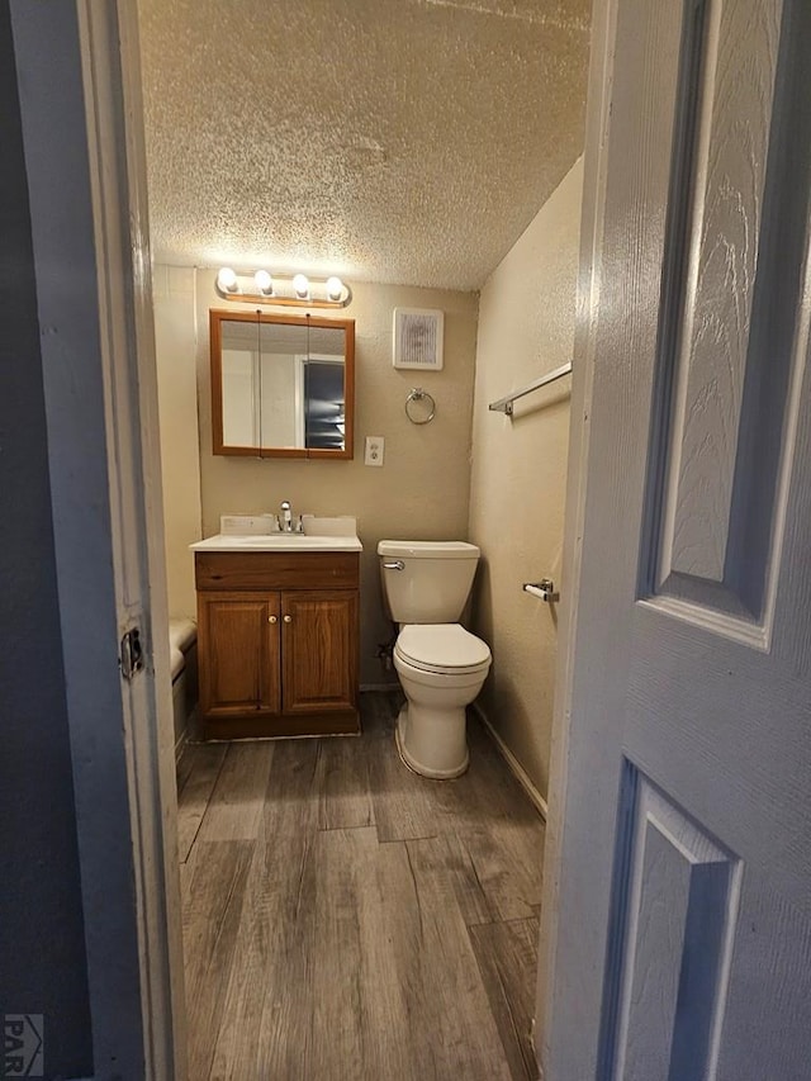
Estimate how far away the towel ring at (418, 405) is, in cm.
224.8
